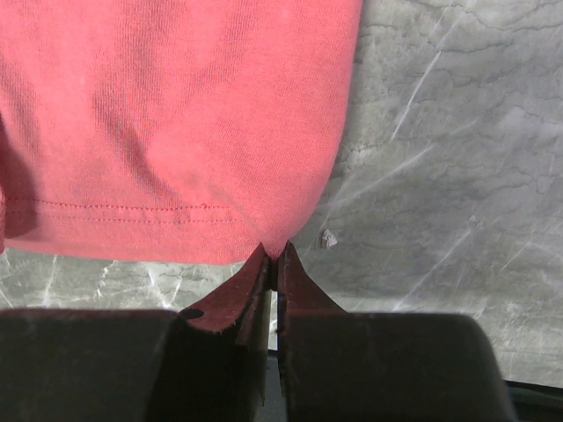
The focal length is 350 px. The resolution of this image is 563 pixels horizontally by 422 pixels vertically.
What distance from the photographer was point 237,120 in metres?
0.124

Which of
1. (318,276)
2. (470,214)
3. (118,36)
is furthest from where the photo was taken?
(318,276)

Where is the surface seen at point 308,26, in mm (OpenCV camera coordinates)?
(6, -57, 107)

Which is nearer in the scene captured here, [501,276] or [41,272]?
[501,276]

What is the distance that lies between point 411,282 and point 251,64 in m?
0.112

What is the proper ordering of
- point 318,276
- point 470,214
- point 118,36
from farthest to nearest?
point 318,276 > point 470,214 > point 118,36

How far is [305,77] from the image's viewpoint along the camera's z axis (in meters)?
0.114

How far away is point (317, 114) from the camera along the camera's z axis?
0.389 feet

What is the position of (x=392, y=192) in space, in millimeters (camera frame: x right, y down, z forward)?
(40, -7, 134)

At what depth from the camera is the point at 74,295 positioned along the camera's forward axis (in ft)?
0.582

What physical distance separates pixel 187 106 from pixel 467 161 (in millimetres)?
104

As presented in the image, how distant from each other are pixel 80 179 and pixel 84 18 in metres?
0.060

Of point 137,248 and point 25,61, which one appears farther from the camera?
point 137,248

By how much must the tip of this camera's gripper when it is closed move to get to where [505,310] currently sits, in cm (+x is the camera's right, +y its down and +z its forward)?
(10.4, 2.8, 0.6)

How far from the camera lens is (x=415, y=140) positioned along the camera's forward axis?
0.124 meters

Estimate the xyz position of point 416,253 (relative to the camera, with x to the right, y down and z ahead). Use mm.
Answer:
(54, 19, 146)

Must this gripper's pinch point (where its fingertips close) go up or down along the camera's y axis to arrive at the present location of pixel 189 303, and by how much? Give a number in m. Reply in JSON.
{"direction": "down", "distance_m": 0.029}

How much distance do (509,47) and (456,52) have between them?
0.053ft

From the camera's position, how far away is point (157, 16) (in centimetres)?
11.1

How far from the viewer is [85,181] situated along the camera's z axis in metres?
0.138

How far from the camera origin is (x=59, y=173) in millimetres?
138

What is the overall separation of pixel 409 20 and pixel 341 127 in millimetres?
38

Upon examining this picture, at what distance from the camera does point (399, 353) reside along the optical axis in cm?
3.1

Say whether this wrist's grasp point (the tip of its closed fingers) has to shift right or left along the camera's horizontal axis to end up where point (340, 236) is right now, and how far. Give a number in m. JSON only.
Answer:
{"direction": "right", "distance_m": 0.027}

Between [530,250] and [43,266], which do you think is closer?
[530,250]

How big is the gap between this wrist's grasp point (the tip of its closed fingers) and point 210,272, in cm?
3.5

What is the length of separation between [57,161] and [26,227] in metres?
0.039
